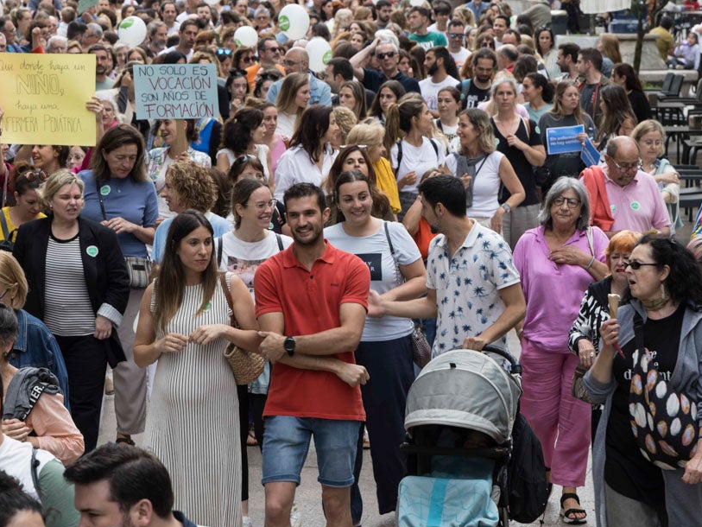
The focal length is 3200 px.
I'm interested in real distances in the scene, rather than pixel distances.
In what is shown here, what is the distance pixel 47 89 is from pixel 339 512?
24.2 feet

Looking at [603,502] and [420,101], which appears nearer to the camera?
[603,502]

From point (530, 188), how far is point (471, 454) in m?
11.3

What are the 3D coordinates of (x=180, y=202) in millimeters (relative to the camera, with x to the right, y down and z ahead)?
(-957, -341, 17926)

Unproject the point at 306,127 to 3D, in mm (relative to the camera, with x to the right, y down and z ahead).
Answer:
(-300, -927, 21825)

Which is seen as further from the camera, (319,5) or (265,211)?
(319,5)

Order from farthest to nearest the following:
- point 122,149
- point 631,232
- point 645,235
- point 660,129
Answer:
point 660,129
point 122,149
point 631,232
point 645,235

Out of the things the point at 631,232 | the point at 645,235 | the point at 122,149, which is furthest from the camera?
the point at 122,149

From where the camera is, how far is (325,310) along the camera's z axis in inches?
550

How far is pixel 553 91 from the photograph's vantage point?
28.8 m

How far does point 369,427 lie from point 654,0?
45.7m

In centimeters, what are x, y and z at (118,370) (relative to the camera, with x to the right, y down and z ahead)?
(-133, 61, 1833)

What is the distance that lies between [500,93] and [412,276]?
9239 mm

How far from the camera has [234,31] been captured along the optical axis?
39638mm

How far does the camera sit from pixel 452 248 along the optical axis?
16.3m

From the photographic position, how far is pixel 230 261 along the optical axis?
644 inches

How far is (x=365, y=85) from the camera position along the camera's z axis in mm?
32847

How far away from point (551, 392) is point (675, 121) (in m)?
27.9

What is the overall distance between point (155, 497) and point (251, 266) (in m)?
7.98

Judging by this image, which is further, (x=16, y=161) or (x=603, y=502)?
(x=16, y=161)

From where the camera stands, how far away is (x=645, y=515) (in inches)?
503

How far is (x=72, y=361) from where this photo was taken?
55.6 ft

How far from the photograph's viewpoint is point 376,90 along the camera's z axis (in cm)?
3304
